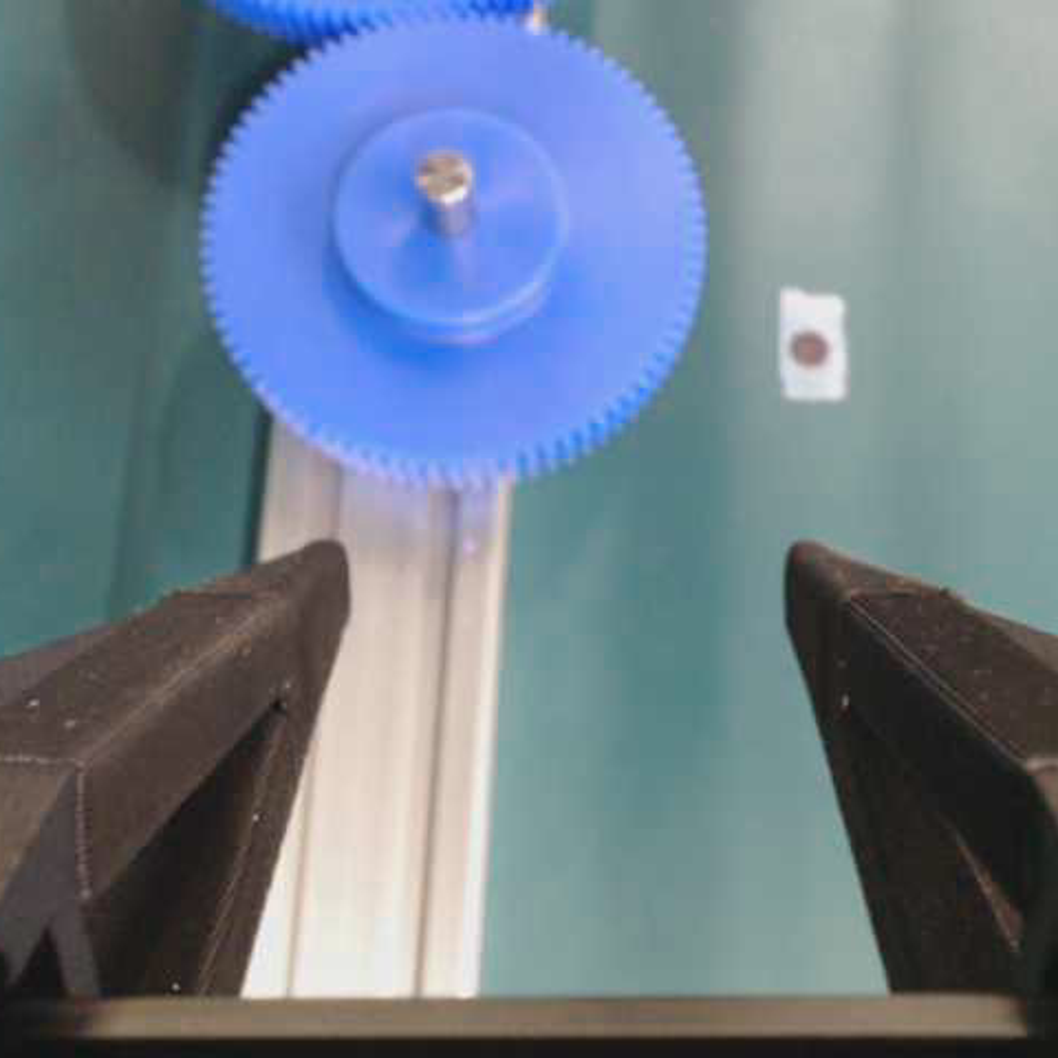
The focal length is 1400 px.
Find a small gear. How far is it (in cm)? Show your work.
Location: (455, 225)
Endpoints: (203, 253), (704, 253)
Apparent span = 704 - 203 = 501 px
Real span ≈ 11.9 cm
Distance = focal length × real span / apparent span = 1400 × 11.9 / 501 = 33.3 cm
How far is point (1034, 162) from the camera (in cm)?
40.1
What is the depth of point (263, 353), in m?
0.325
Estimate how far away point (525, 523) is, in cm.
37.2
